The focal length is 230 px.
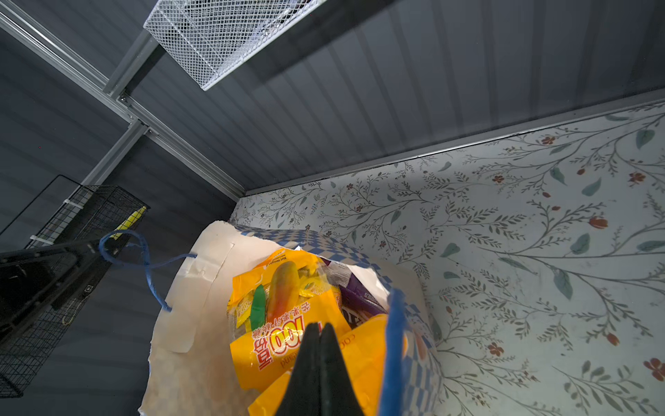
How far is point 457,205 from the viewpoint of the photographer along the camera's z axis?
0.413m

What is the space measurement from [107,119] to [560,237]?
99.7cm

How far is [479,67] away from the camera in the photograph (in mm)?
387

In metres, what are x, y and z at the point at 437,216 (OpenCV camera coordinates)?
(0.213, 0.024, 0.424)

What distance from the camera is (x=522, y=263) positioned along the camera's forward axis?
322mm

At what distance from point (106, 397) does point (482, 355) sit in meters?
0.844

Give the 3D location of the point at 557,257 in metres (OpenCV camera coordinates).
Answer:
(0.311, 0.067, 0.305)

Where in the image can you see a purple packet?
(363, 299)

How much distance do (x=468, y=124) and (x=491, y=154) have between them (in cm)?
8.5

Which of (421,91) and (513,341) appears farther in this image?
(421,91)

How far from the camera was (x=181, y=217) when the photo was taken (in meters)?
0.767

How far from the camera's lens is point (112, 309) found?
60.8 cm

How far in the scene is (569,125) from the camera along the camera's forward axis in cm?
37.5

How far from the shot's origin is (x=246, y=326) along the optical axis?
0.271 meters

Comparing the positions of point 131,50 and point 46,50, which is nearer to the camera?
point 131,50

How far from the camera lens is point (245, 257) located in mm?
348

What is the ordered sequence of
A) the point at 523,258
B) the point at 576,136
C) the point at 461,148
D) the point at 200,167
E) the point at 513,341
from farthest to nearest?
the point at 200,167, the point at 461,148, the point at 576,136, the point at 523,258, the point at 513,341

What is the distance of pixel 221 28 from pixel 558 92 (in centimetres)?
53.4
